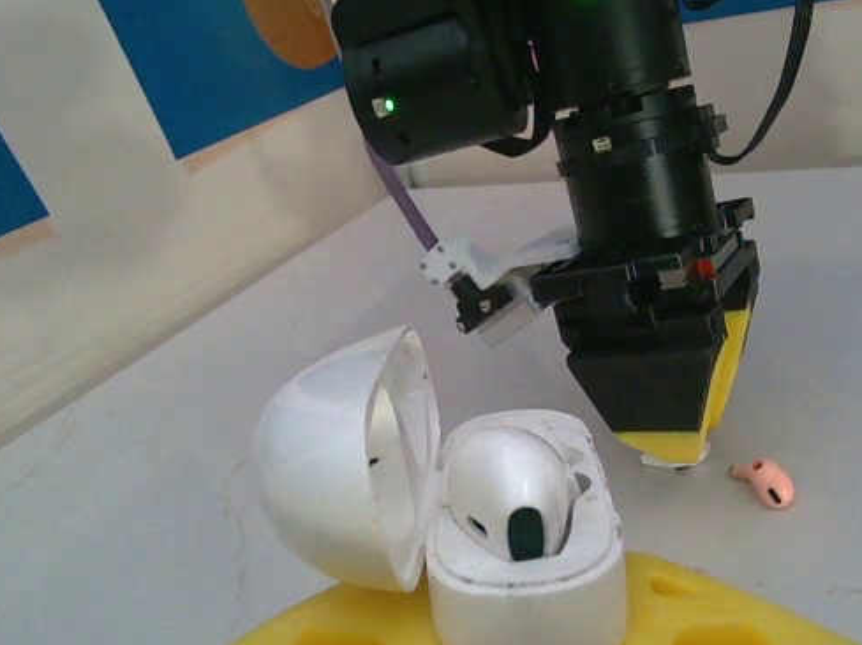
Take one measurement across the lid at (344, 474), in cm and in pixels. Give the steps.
Actual size: about 2.6 cm
Endpoints: (336, 578), (356, 344)
Size in the image = sqrt((356 - 336)^2 + (578 - 344)^2) = 235 px
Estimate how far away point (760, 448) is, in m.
0.324
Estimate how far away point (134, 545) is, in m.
0.369
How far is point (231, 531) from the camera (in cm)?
36.2
